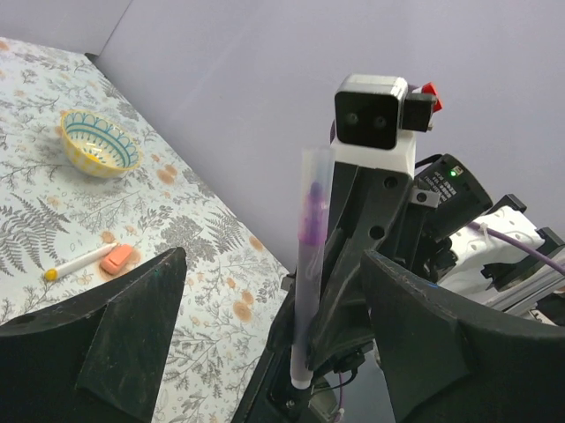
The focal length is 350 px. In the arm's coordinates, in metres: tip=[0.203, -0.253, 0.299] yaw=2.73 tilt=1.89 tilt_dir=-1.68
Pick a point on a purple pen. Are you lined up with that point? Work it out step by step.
Purple pen: at (319, 160)
Where the gripper would land if lowered vertically: (272, 256)
Error right in the image ≈ -0.016 m (as if seen from straight overhead; perspective puts the point's pixel right of the landing spot)
Error up in the image ≈ -0.001 m
Image right, in the arm's axes = (cos(yaw), sin(yaw)) = (cos(2.73), sin(2.73)) = (-0.916, 0.400)
Image up, in the arm's axes = (-sin(yaw), cos(yaw)) = (-0.400, -0.916)
Move = error right × image right + error up × image up = -0.016 × (-0.916, 0.400) + (-0.001) × (-0.400, -0.916) = (0.015, -0.005) m
New position = tip + move = (0.203, -0.253) + (0.015, -0.005) = (0.218, -0.258) m
Distance to move = √(0.015² + (-0.005)²) = 0.016 m
Lined up (within 0.02 m)? 0.016 < 0.02, so yes
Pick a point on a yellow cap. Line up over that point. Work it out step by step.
Yellow cap: at (49, 275)
Where the gripper would land if lowered vertically: (272, 256)
Error right in the image ≈ -0.087 m
Error up in the image ≈ 0.176 m (as if seen from straight overhead; perspective puts the point's pixel below the landing spot)
Image right, in the arm's axes = (cos(yaw), sin(yaw)) = (cos(2.73), sin(2.73)) = (-0.916, 0.400)
Image up, in the arm's axes = (-sin(yaw), cos(yaw)) = (-0.400, -0.916)
Move = error right × image right + error up × image up = -0.087 × (-0.916, 0.400) + 0.176 × (-0.400, -0.916) = (0.009, -0.196) m
New position = tip + move = (0.203, -0.253) + (0.009, -0.196) = (0.212, -0.449) m
Distance to move = √(0.009² + (-0.196)²) = 0.196 m
Lined up to begin with (within 0.02 m)? 0.196 ≥ 0.02, so no
